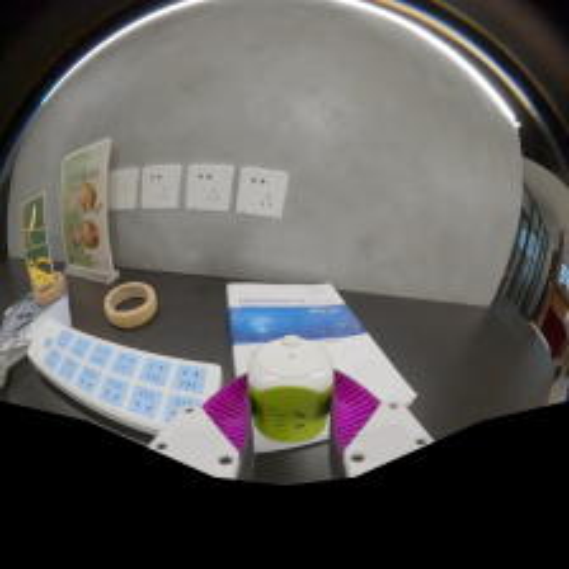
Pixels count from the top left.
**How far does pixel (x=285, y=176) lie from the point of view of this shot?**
14.7 inches

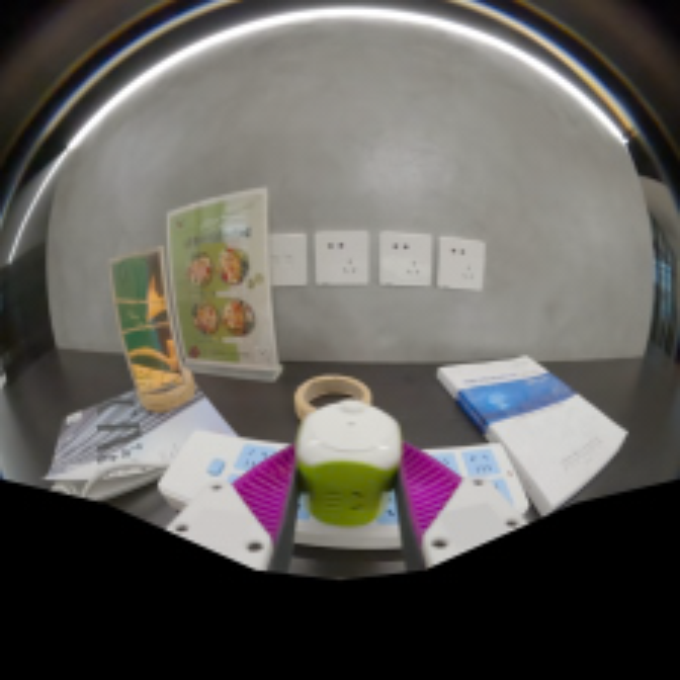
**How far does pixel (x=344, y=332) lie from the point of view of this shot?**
18.1 inches

